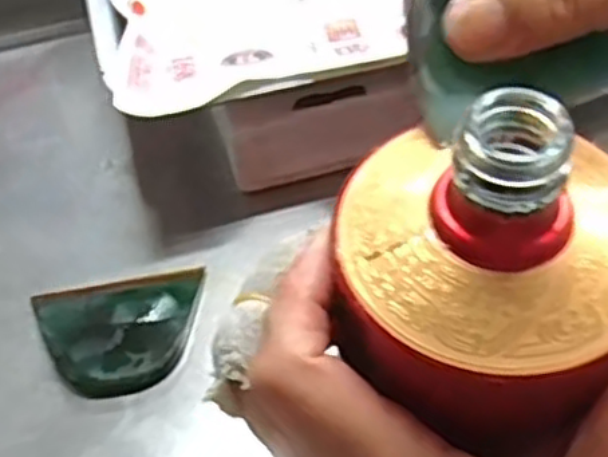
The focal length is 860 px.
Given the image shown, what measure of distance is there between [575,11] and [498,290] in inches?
3.24

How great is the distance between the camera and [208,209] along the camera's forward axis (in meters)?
0.46

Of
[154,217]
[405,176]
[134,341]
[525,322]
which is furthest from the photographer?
[154,217]

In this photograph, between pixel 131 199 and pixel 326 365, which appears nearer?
pixel 326 365

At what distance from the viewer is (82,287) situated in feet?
1.40

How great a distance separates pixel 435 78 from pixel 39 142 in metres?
0.32

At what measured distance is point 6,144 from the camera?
500 millimetres

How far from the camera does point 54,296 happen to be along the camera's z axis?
423mm

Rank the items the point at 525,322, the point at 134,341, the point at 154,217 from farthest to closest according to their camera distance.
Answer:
the point at 154,217 > the point at 134,341 > the point at 525,322

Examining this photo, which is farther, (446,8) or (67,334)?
(67,334)

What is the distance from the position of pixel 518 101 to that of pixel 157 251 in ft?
0.90

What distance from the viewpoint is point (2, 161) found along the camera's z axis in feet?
1.61

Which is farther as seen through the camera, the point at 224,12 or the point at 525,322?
the point at 224,12

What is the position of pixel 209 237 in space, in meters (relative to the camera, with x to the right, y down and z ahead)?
(-0.048, 0.005, 0.442)

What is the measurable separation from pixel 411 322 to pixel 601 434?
0.06m

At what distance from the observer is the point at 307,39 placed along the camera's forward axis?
0.44 m

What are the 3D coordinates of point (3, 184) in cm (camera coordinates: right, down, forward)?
(-16.8, -2.5, 47.9)

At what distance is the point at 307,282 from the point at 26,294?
25.1cm

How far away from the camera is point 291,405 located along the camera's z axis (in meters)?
0.21

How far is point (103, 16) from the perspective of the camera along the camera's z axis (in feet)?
1.45

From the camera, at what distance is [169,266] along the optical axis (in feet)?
1.41

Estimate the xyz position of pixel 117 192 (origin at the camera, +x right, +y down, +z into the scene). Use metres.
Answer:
(-0.101, -0.020, 0.466)

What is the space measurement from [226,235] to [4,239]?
120 mm
